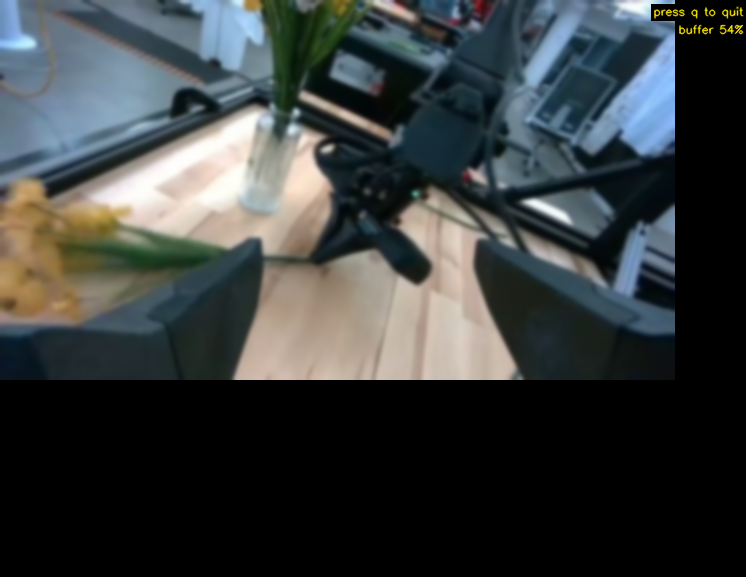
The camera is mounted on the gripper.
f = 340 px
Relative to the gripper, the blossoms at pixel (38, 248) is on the left.
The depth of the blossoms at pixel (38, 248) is 0.27 m.
